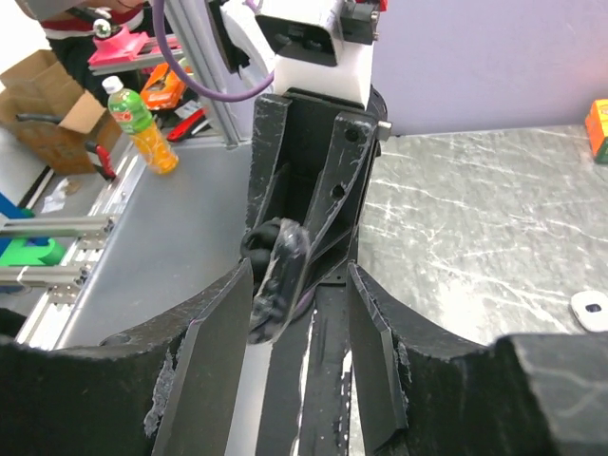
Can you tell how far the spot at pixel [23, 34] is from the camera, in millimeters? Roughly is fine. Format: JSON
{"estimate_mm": 2129}
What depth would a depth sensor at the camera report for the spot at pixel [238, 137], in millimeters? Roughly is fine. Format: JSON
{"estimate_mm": 860}
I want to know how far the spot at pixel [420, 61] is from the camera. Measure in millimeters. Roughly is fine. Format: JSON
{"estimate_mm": 685}
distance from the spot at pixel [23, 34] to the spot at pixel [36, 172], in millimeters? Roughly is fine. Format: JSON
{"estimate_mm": 785}
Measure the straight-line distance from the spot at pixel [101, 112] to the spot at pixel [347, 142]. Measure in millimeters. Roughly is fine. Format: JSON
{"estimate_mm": 2253}
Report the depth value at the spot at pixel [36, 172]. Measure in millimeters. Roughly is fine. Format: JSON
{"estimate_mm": 2200}
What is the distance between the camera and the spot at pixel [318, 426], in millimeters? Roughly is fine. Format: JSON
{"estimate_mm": 478}
